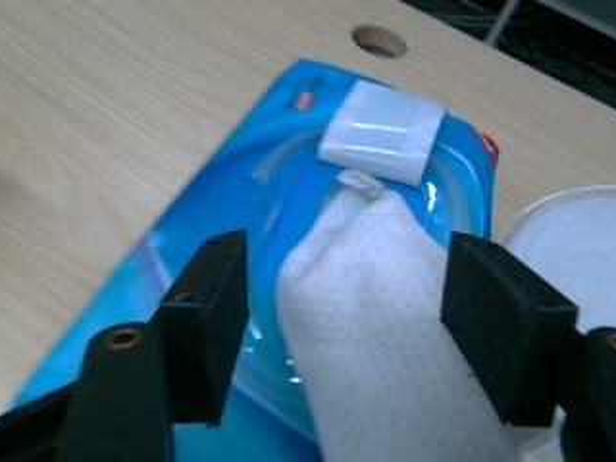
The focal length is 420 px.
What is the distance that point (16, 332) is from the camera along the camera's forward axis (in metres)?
0.17

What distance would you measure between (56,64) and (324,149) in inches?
8.41

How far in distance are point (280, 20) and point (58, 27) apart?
164 millimetres

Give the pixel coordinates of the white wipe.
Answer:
[370,318]

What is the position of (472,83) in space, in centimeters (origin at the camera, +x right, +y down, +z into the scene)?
(13.4, -12.0, 34.1)

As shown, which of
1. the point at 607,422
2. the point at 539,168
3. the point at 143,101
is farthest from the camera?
the point at 539,168

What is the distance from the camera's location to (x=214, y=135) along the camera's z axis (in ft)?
0.83

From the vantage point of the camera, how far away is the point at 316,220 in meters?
0.14

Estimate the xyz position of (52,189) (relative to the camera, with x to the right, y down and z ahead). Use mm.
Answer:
(-129, -21, 209)

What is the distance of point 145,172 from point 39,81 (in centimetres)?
9.9

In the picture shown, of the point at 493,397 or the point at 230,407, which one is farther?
the point at 230,407

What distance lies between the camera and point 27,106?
0.24m

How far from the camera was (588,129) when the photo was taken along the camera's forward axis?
333mm

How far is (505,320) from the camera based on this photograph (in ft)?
0.24

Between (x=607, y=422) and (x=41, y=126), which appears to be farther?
(x=41, y=126)

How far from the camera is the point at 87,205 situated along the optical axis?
208mm

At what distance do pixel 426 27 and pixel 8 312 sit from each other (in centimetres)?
38.5

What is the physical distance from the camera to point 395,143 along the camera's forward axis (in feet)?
0.50
